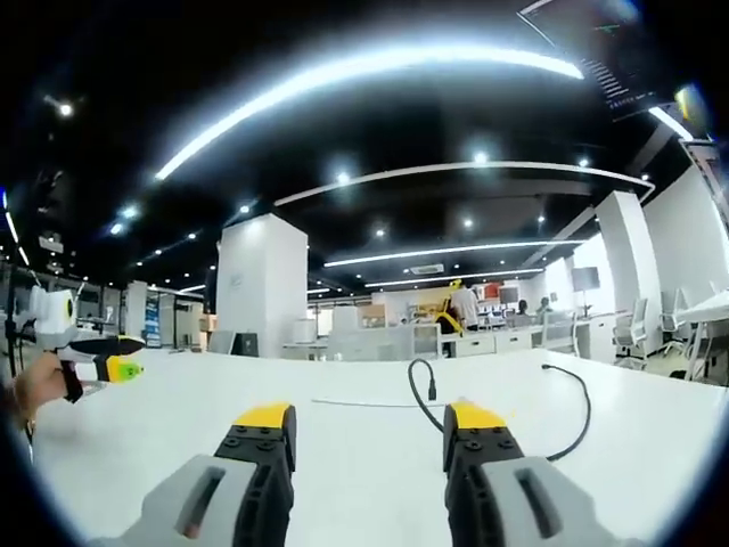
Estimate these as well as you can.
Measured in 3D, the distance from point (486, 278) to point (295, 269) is four hundred seventy-two centimetres.
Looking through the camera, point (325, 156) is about two hundred fifty-three centimetres away.
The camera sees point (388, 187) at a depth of three hundred twenty-two centimetres.
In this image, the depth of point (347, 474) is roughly twenty centimetres.
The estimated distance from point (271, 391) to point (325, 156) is two hundred seventy-two centimetres.
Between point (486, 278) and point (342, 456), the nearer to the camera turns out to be point (342, 456).
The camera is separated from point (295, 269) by three hundred fifty-five centimetres.
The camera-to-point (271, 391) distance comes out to fifty-four centimetres.
